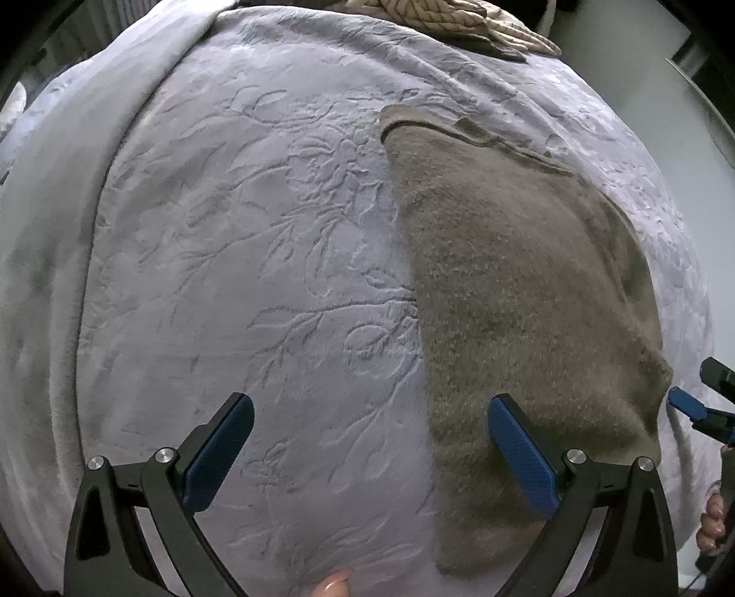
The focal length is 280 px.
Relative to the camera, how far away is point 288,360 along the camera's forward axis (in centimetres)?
14.6

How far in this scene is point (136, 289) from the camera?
147 mm

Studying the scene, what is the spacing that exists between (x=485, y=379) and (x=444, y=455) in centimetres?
4.2

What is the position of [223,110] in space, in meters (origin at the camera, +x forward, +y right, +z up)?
(0.184, -0.133, 0.187)

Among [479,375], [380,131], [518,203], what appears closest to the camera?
[479,375]

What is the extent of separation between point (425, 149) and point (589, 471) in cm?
17.7

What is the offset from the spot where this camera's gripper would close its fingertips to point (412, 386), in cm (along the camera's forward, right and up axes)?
(2.3, 2.4, -0.4)

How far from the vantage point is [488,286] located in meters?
0.13

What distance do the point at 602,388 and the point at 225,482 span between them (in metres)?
0.22

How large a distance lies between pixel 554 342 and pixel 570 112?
36.5cm

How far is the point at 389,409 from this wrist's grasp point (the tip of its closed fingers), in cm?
2.5

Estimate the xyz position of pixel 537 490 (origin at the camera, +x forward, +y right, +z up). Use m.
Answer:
(0.061, 0.049, -0.051)

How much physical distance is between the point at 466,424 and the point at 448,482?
0.03 m

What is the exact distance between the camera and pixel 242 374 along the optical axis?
14.1cm

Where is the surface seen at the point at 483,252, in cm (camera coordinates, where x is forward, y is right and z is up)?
(13.2, 5.7, 3.2)

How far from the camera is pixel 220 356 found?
142mm

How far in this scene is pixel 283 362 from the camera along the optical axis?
146 millimetres

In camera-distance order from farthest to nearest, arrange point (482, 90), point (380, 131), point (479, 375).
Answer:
point (482, 90)
point (380, 131)
point (479, 375)

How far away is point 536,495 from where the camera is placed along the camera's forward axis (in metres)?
0.06

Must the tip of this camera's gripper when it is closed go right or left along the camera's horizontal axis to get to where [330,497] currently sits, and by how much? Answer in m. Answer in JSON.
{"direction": "left", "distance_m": 0.021}

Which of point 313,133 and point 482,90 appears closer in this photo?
point 313,133

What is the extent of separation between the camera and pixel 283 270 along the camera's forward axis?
157mm

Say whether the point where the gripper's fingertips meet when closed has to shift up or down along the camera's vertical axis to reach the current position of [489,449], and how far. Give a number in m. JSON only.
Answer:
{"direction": "down", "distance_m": 0.027}

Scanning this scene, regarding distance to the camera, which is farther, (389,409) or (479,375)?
(389,409)

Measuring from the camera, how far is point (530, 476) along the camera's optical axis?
0.219 feet

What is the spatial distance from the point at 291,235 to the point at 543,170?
19.7 centimetres

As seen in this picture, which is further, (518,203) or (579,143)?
(579,143)
